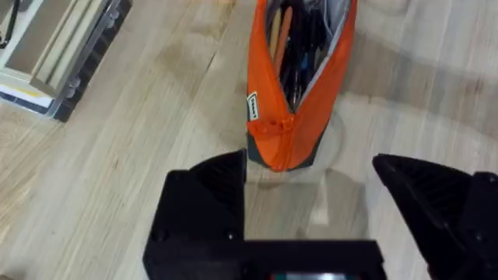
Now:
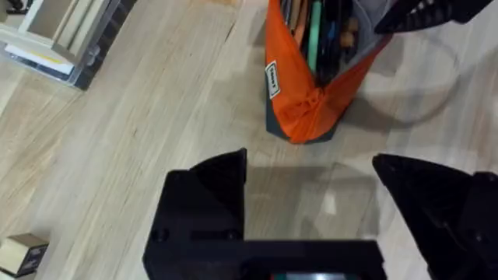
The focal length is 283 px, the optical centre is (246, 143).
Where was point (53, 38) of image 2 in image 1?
[31, 73]
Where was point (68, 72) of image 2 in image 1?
[47, 105]
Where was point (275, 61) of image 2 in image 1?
[255, 92]
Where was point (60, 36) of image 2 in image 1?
[39, 71]
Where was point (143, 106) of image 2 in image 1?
[125, 137]
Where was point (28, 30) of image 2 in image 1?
[6, 66]
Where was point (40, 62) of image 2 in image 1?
[17, 96]
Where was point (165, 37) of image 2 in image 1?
[147, 67]
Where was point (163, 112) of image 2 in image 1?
[145, 142]
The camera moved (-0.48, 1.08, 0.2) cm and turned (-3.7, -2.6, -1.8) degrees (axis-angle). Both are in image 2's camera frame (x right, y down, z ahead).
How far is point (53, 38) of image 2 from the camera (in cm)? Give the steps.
Match in image 1: (31, 73)
Lens distortion: small
Corrected for the turn = (31, 73) rotated by (3.7, 2.6, 1.8) degrees = (49, 49)
Shift in y = 49 - 38 = 11 px
Pixels from centre = 49 - 143 = -94 px
Depth = (focal length * move down - pixels from centre * move ahead) / shift = (283 * 1.08 - (-94) * 0.2) / 11 = (305.64 - (-18.8)) / 11 = 324.44 / 11 = 29.5 cm
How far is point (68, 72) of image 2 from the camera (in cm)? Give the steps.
Match in image 1: (47, 105)
Lens distortion: small
Corrected for the turn = (47, 105) rotated by (3.7, 2.6, 1.8) degrees = (65, 82)
Shift in y = 82 - 72 = 10 px
Pixels from centre = 82 - 143 = -61 px
Depth = (focal length * move down - pixels from centre * move ahead) / shift = (283 * 1.08 - (-61) * 0.2) / 10 = (305.64 - (-12.2)) / 10 = 317.84 / 10 = 31.8 cm
